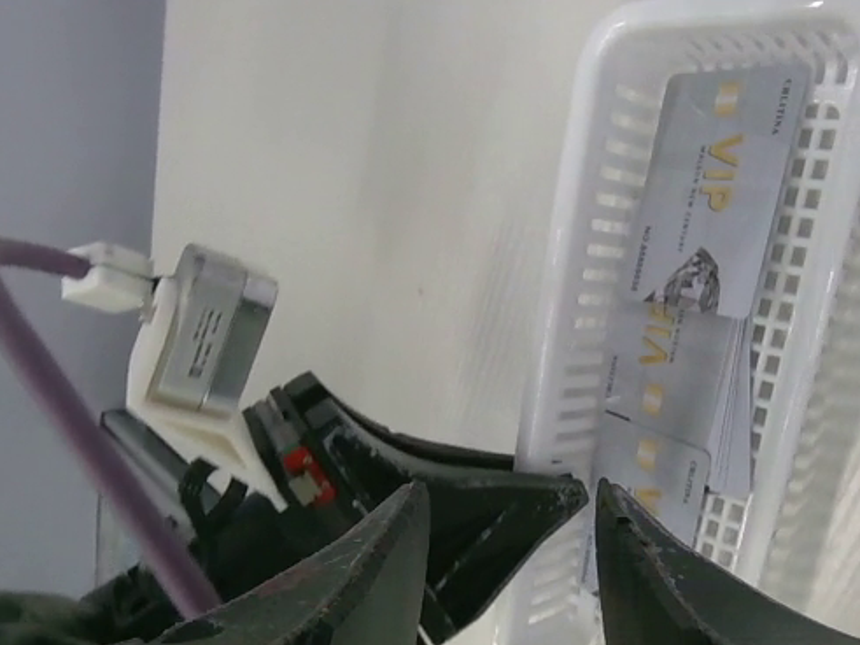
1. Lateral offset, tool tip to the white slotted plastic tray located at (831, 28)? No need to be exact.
right 10 cm
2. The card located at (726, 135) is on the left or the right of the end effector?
right
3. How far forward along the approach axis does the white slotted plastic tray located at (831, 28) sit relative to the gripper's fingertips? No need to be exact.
14 cm
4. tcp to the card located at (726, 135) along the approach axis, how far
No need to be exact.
14 cm
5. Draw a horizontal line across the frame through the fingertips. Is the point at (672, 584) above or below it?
below
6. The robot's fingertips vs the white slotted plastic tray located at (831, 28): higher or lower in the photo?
lower
